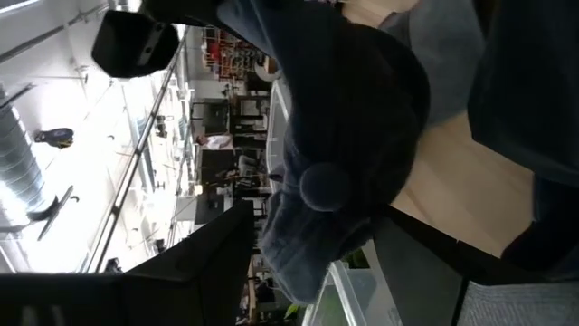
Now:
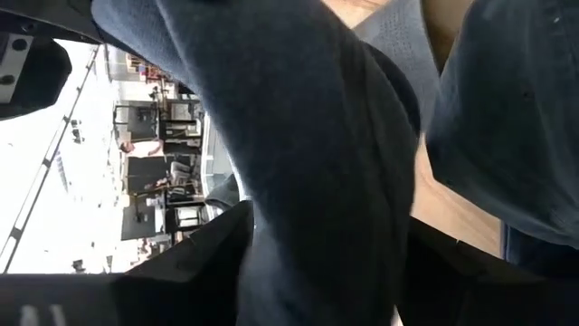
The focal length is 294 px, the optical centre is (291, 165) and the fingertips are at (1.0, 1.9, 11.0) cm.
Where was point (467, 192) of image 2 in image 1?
[499, 147]
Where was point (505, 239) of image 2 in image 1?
[536, 191]
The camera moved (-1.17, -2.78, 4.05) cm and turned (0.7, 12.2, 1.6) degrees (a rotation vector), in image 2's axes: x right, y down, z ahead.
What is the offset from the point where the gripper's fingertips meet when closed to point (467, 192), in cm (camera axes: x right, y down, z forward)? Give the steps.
Match in image 1: (499, 147)
Lens distortion: small
Without the rotation = (499, 147) rotated by (-0.7, -12.2, -1.6) degrees = (416, 148)
Disparity in x = 416 - 467 = -51 px
Pixels from centre = 416 - 291 = 125 px
Depth = (focal length × move right - pixels from centre × move ahead) / disparity = (294 × (-1.17) - 125 × 4.05) / (-51) = (-343.98 - 506.25) / (-51) = -850.23 / (-51) = 16.7 cm
Right of the camera = (x - centre x) × depth / focal length = (467 - 291) × 16.7 / 294 = 10.0 cm
Down from the camera = (y - centre y) × depth / focal length = (192 - 165) × 16.7 / 294 = 1.5 cm
Offset = (right, down, depth) - fingertips = (10.0, 1.5, 16.7) - (1.0, 1.9, 11.0) = (9.0, -0.4, 5.7) cm
Between the fingers? no
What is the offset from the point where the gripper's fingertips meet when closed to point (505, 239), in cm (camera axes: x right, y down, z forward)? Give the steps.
Match in image 1: (536, 191)
Lens distortion: small
Without the rotation = (536, 191) rotated by (-0.7, -12.2, -1.6) degrees = (445, 186)
Disparity in x = 445 - 505 = -60 px
Pixels from centre = 445 - 291 = 154 px
Depth = (focal length × move right - pixels from centre × move ahead) / disparity = (294 × (-1.17) - 154 × 4.05) / (-60) = (-343.98 - 623.7) / (-60) = -967.68 / (-60) = 16.1 cm
Right of the camera ≈ 11.9 cm
Down from the camera ≈ 4.1 cm
Offset = (right, down, depth) - fingertips = (11.9, 4.1, 16.1) - (1.0, 1.9, 11.0) = (10.9, 2.2, 5.1) cm
Between the fingers? no
